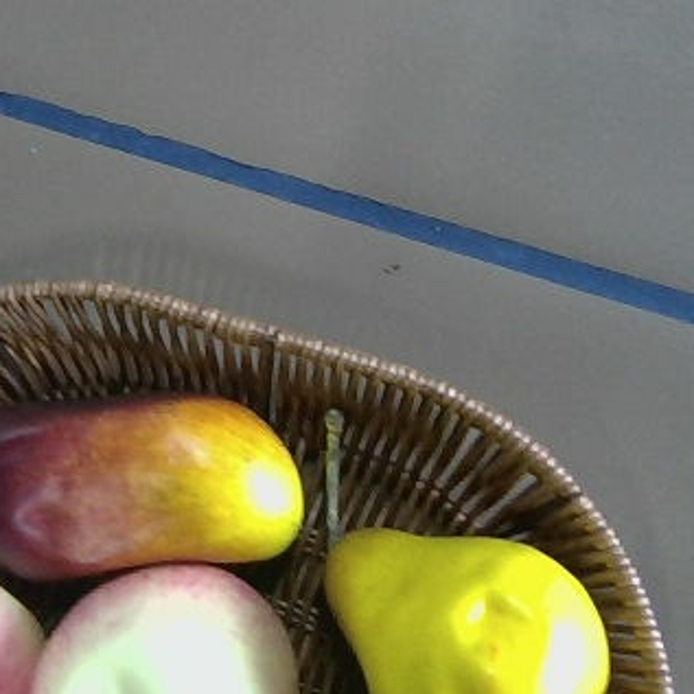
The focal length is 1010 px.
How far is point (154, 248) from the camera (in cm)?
38.8
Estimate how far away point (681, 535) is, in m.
0.343
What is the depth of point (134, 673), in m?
0.287
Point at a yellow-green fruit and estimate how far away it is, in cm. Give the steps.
Pixel: (480, 642)
Edge pixels: (349, 640), (605, 640)
Span in the image = 605 − 349 = 256 px
True span ≈ 7.3 cm
Distance = focal length × true span ÷ span in the image = 1010 × 7.3 ÷ 256 = 28.8 cm
